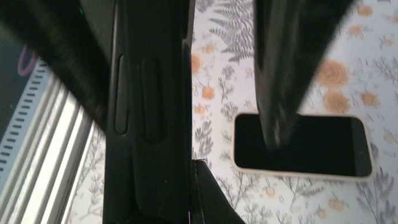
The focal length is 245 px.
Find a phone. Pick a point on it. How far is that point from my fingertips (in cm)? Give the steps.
Where the fingertips would meet: at (184, 176), depth ≈ 9.5 cm
Phone: at (301, 144), depth ≈ 28.5 cm
Ahead = object depth - fingertip depth = 28.5 - 9.5 = 19.0 cm
Right of the fingertips ≈ 14.1 cm
Down from the fingertips ≈ 3.0 cm
Distance = √(ahead² + right² + down²) = √(19.0² + 14.1² + 3.0²) = 23.8 cm
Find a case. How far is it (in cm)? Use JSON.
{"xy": [148, 93], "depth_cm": 5.0}
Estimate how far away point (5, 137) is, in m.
0.384
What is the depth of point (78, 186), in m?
0.332
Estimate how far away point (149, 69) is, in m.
0.049
